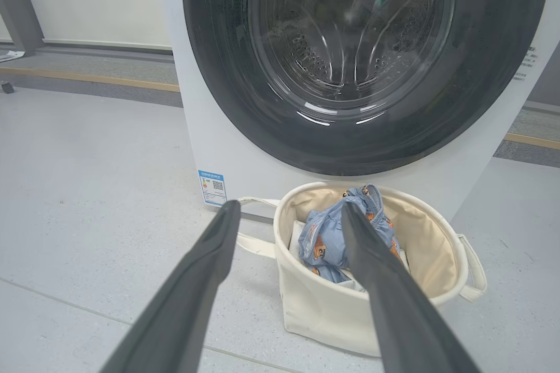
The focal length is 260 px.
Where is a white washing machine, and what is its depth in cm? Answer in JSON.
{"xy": [363, 91], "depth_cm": 44.3}
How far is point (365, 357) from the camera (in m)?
0.470
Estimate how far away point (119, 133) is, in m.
1.074
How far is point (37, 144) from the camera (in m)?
0.972
